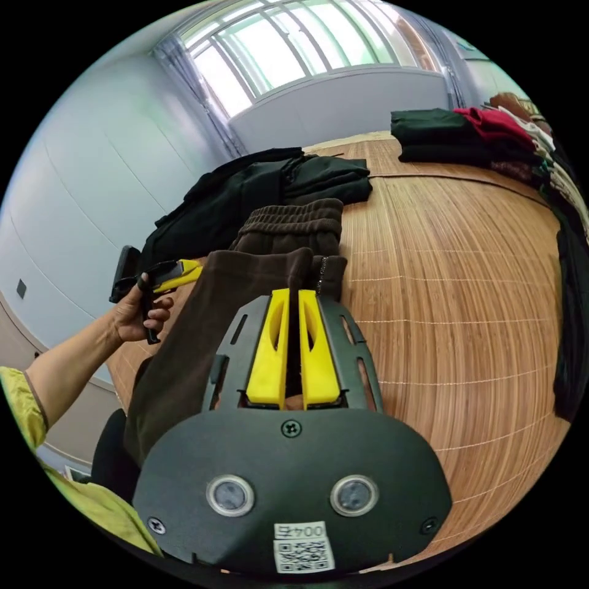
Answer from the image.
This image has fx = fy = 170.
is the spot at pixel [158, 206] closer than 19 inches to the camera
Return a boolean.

False

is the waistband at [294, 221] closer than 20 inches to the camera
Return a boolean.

True

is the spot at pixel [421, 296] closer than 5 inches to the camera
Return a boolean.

False

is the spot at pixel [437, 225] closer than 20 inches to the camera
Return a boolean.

True

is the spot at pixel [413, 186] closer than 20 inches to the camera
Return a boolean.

True

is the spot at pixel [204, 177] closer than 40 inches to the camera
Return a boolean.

True

